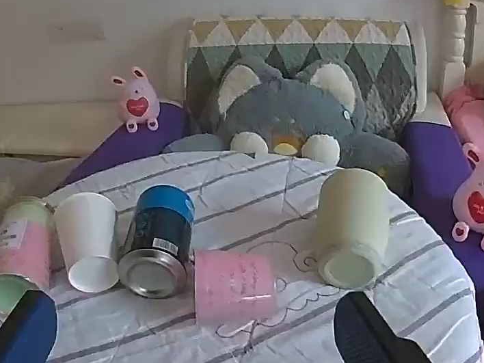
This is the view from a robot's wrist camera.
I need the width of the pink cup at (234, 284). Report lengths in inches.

2.6 in

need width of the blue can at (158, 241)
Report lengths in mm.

About 59 mm.

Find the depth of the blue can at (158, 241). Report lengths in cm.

Depth: 37.7 cm.

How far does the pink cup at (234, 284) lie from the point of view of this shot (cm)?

33.1 cm.

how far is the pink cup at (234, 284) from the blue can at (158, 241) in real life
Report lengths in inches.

Somewhere around 3.3 in.

